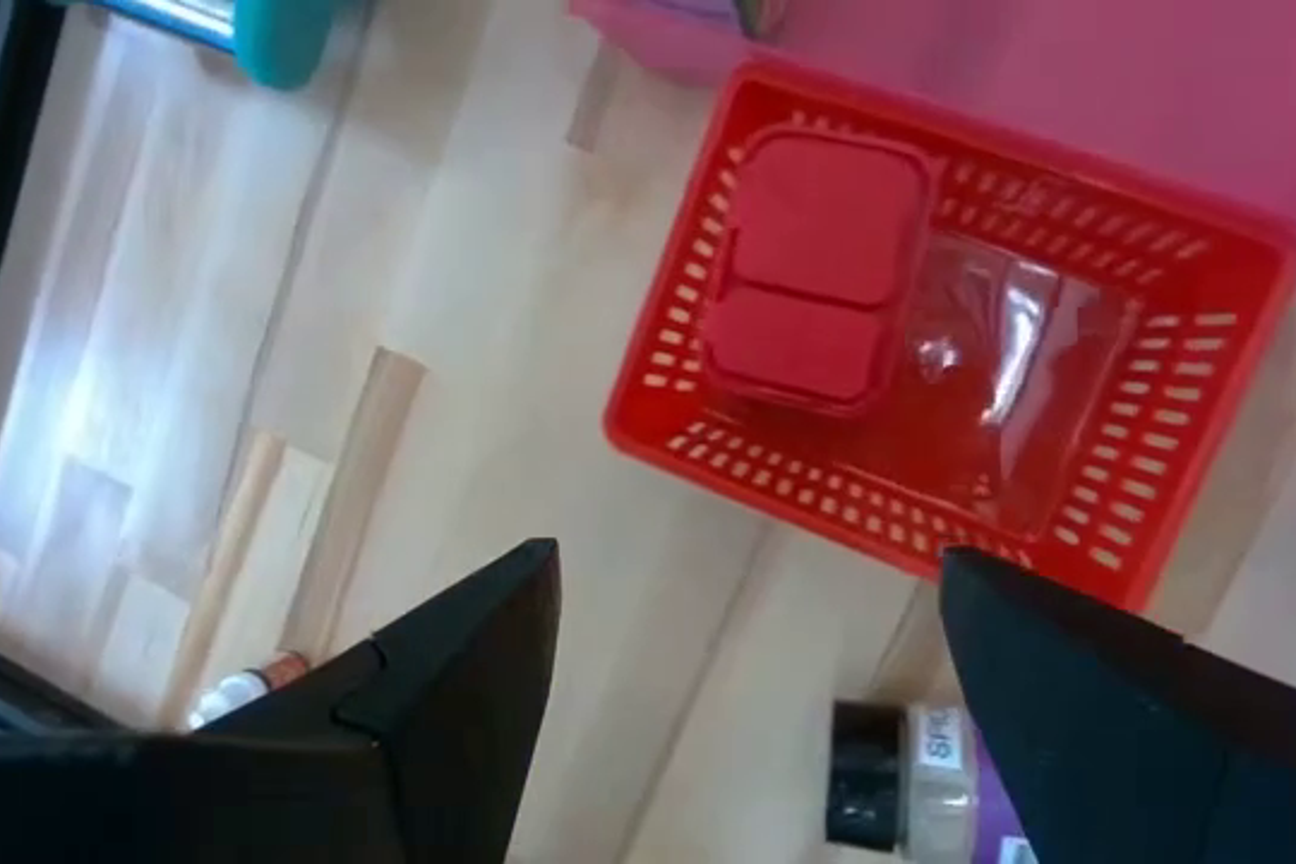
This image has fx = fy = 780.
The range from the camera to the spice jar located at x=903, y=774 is 23 centimeters.
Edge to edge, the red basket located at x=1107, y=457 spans 15 centimeters.
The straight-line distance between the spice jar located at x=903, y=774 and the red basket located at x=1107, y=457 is 11 centimeters.
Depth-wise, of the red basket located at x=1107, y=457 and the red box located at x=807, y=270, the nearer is the red box.
